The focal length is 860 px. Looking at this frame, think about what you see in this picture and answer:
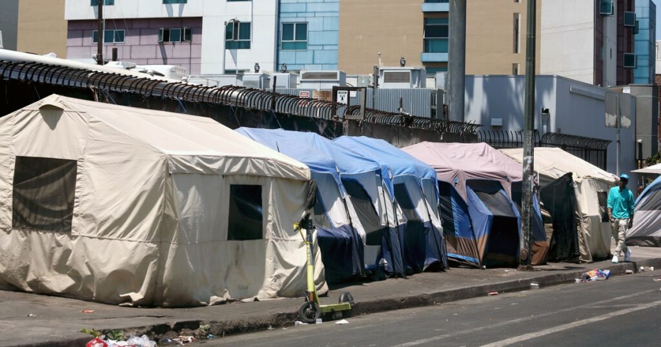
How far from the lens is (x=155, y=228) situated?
433 inches

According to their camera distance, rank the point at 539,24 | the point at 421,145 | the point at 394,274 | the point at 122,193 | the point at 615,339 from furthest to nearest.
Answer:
the point at 539,24 → the point at 421,145 → the point at 394,274 → the point at 122,193 → the point at 615,339

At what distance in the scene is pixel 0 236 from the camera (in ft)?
39.2

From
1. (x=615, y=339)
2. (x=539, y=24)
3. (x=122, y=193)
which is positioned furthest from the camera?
(x=539, y=24)

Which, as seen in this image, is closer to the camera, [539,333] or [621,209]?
[539,333]

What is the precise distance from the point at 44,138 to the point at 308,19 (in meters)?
38.6

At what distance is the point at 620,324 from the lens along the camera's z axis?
10.6m

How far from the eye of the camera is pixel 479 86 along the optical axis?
31.1 m

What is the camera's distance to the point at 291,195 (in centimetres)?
1290

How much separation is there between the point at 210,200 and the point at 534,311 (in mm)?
4869

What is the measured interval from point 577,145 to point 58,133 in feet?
64.9

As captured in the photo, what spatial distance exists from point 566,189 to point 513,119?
1130 centimetres

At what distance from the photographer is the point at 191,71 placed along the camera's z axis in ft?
167

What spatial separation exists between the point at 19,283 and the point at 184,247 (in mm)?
2461

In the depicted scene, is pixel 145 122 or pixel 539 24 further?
pixel 539 24

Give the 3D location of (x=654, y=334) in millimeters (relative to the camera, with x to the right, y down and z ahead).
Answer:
(3724, 1849, 9820)

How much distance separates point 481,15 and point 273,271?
1477 inches

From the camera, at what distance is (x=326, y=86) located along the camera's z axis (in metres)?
35.4

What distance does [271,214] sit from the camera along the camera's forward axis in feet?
41.4

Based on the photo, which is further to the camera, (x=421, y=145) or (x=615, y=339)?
(x=421, y=145)

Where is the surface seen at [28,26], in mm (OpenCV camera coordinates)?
(-19449, -9464, 55125)

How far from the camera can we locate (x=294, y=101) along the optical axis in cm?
1725

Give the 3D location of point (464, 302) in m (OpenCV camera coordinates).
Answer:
(2.20, 2.12, 14.02)
